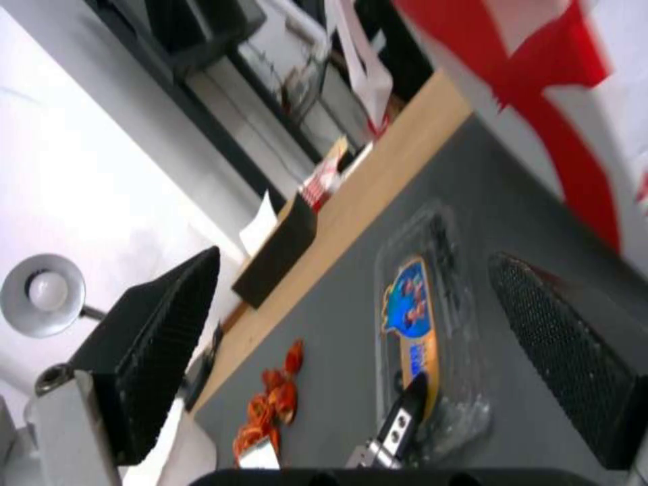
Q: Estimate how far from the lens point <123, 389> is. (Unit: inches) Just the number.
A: 2.6
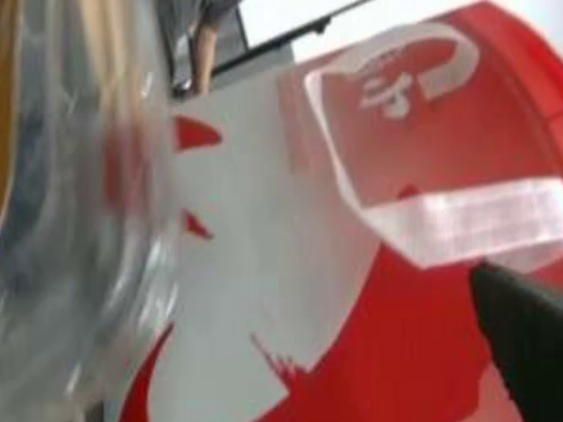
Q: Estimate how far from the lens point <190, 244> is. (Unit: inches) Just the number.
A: 14.7
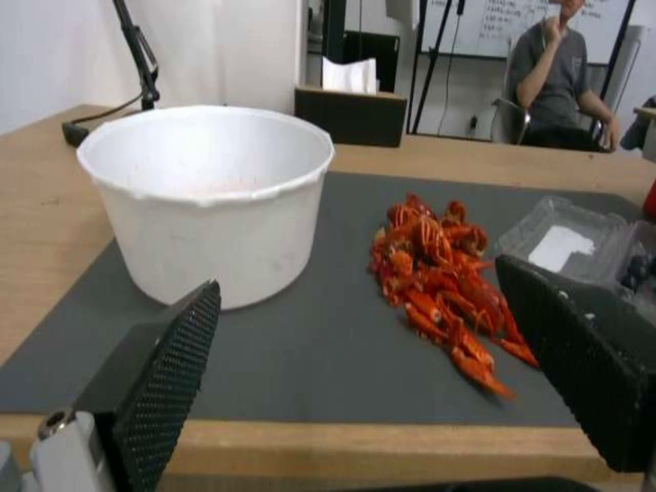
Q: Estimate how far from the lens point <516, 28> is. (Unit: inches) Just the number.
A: 97.4
